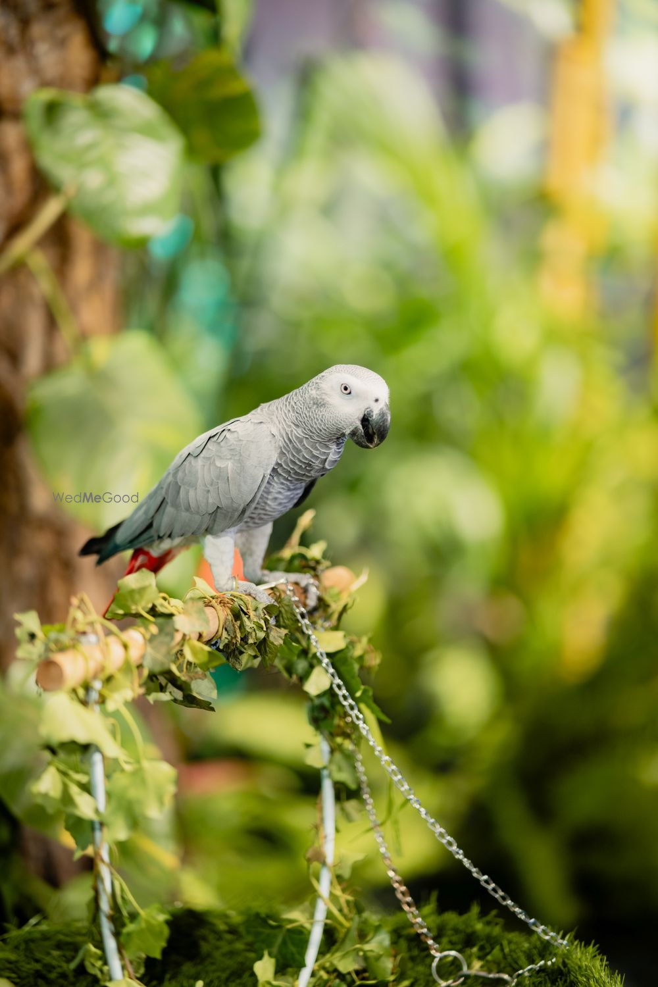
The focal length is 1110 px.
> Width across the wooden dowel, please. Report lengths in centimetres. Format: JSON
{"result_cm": 2.8}
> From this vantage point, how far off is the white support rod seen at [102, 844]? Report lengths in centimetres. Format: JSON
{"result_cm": 92.3}
